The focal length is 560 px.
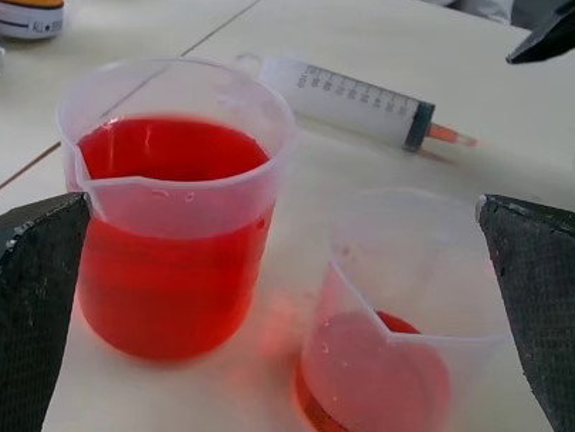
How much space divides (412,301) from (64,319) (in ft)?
0.606

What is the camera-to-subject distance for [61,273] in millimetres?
84

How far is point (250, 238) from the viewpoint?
0.219 metres

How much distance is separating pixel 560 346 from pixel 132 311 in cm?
16.9

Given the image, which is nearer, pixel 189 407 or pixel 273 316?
pixel 189 407

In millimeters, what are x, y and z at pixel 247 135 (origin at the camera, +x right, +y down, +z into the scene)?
(-18, -35, 246)

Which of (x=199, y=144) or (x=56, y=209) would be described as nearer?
(x=56, y=209)

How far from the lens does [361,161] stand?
38.8 centimetres

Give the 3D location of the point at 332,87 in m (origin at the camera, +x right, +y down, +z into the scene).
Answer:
(0.032, -0.091, 0.396)

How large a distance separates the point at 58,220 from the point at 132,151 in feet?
0.551

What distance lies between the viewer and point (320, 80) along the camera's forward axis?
0.397 m

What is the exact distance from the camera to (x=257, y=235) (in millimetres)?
224

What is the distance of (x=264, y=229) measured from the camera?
23.0 cm

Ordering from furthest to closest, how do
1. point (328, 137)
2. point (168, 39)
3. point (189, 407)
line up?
point (168, 39), point (328, 137), point (189, 407)

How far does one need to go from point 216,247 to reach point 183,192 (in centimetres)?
3.1

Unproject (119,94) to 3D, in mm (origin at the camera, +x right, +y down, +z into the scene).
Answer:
(-73, -53, 237)

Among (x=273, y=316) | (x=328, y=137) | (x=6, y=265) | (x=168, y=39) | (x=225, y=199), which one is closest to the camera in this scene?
(x=6, y=265)

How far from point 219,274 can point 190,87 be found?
88mm

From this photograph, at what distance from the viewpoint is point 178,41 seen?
47.3 cm

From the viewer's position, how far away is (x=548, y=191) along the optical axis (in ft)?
1.328

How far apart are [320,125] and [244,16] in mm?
197

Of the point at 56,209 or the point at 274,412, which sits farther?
the point at 274,412

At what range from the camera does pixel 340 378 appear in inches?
8.13
